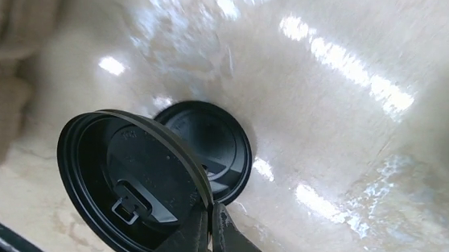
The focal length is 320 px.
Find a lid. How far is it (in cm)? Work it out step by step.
Position in the image: (210, 130)
Edges: (183, 102), (244, 185)
Size in pixels = sqrt((244 - 183)^2 + (185 - 102)^2) = 103 px
True size: about 8.2 cm
Distance = focal length * true size / size in pixels = 320 * 8.2 / 103 = 25.5 cm
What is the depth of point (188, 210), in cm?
15.6
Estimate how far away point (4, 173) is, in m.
0.326
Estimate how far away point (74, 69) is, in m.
0.271
